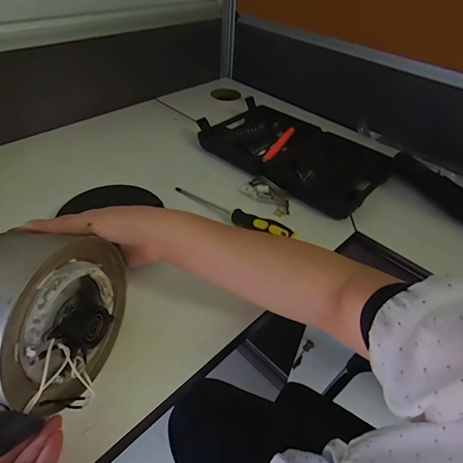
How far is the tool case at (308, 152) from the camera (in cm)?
67.9
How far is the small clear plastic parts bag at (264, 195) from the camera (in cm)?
58.1
